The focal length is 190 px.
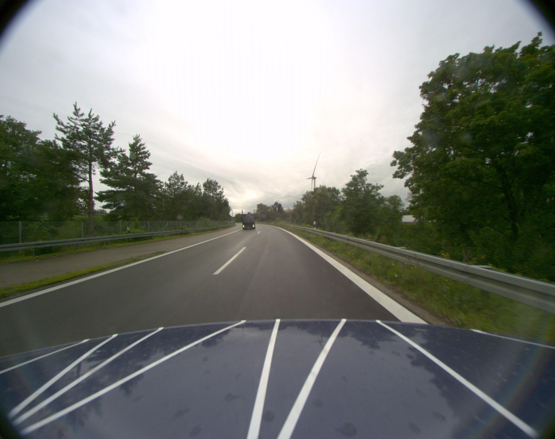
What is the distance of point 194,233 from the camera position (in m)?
26.4

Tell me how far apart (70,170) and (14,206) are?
750 centimetres

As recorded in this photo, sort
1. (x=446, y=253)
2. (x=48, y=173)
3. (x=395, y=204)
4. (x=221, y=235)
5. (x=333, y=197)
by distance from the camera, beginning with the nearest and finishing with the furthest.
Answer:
1. (x=48, y=173)
2. (x=221, y=235)
3. (x=446, y=253)
4. (x=333, y=197)
5. (x=395, y=204)

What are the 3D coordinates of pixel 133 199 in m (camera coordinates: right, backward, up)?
(-15.90, -21.41, 2.45)

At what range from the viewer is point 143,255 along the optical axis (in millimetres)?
10654

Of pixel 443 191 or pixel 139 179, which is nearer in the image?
pixel 443 191

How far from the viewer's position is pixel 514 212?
7.48 meters

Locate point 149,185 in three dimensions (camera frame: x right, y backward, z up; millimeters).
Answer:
(-14907, -22532, 4188)

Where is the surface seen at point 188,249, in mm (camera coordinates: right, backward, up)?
(-5869, -12695, -1793)

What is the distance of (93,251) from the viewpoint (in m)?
12.1

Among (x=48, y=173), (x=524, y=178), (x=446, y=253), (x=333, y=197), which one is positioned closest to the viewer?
(x=524, y=178)

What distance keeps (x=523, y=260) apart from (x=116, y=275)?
14.7m

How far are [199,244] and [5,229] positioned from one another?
18983 millimetres

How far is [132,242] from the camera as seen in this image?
16033mm

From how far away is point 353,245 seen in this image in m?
7.45

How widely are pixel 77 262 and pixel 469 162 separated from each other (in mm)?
16633

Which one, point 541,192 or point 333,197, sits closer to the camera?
point 541,192

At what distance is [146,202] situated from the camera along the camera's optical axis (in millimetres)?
23043

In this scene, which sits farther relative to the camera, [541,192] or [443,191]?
[443,191]

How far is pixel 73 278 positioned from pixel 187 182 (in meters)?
30.1

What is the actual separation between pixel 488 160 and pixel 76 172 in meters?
26.1

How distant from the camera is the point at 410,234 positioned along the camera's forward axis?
41292 millimetres

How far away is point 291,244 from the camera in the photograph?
12640 millimetres
